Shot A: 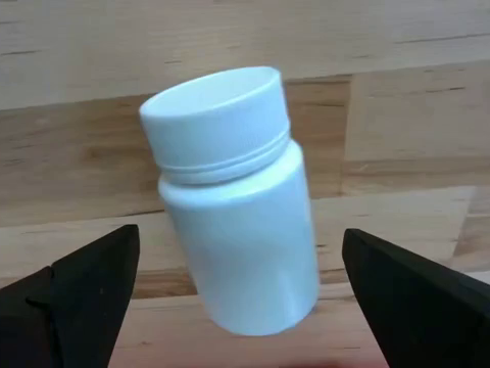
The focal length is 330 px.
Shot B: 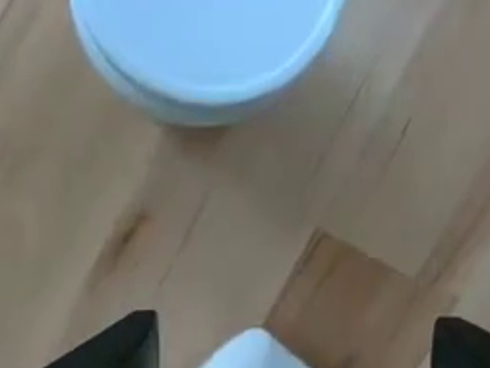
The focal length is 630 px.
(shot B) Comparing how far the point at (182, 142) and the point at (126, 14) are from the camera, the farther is the point at (182, 142).
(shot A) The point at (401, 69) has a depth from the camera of 10.4 cm.
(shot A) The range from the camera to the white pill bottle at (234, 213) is 7.8 cm.
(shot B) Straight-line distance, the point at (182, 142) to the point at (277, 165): 2.4 cm.
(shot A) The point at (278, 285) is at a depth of 9.0 cm.
